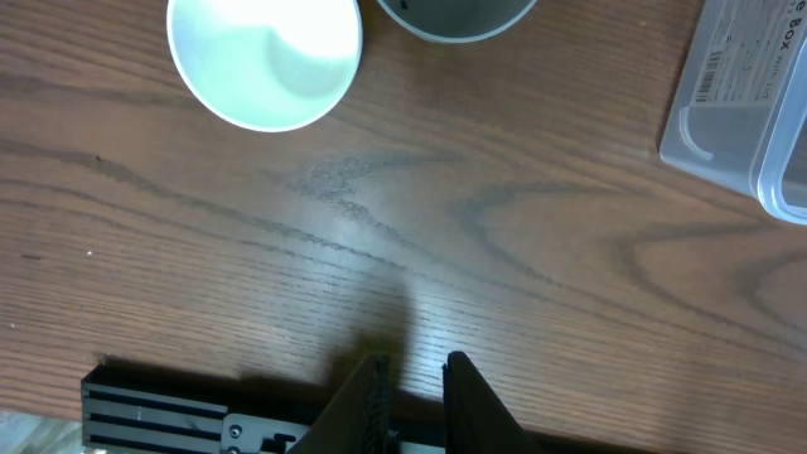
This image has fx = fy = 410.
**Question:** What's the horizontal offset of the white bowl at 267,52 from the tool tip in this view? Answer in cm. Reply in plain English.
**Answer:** In the left-right direction, the white bowl at 267,52 is displaced from the claw by 7.8 cm left.

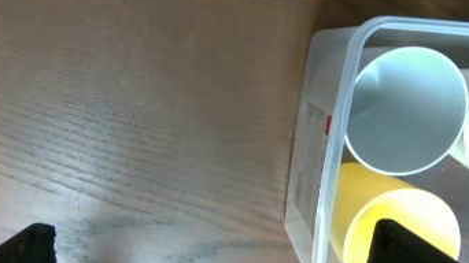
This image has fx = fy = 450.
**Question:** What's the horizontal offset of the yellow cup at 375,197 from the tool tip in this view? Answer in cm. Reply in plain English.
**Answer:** In the left-right direction, the yellow cup at 375,197 is displaced from the claw by 10.3 cm right.

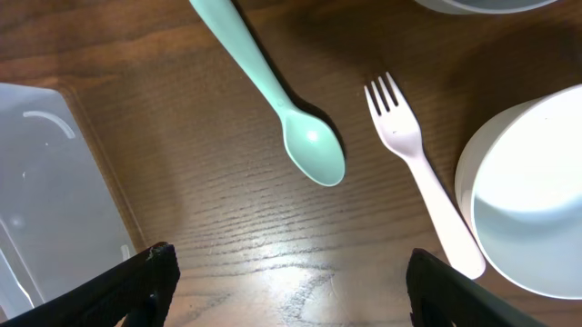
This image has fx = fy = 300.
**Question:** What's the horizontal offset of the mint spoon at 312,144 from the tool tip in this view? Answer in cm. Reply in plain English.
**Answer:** In the left-right direction, the mint spoon at 312,144 is displaced from the claw by 1.5 cm right.

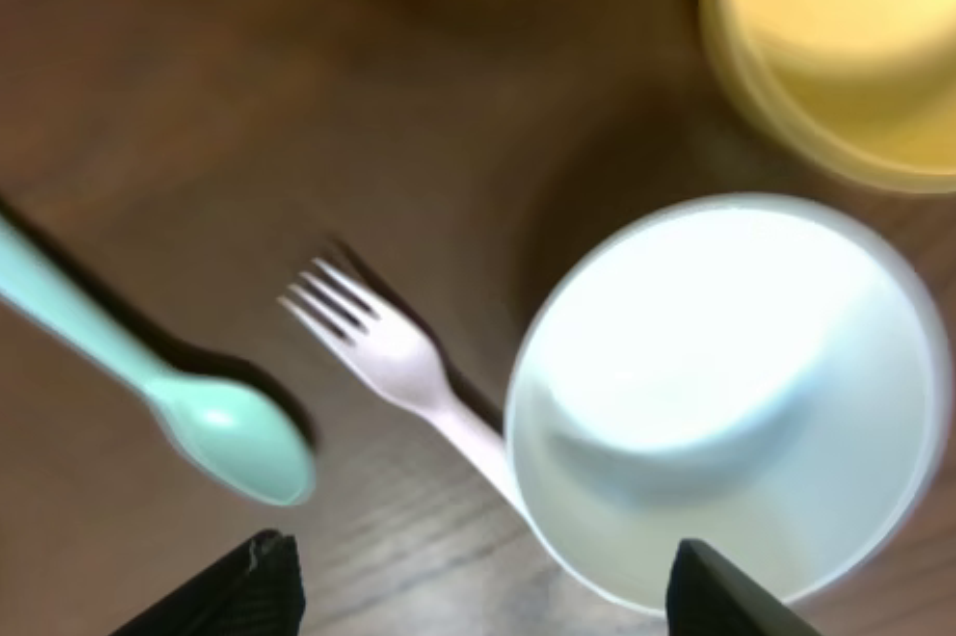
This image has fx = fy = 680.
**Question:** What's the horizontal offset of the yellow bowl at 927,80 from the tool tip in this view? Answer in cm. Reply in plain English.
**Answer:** In the left-right direction, the yellow bowl at 927,80 is displaced from the claw by 13.5 cm right.

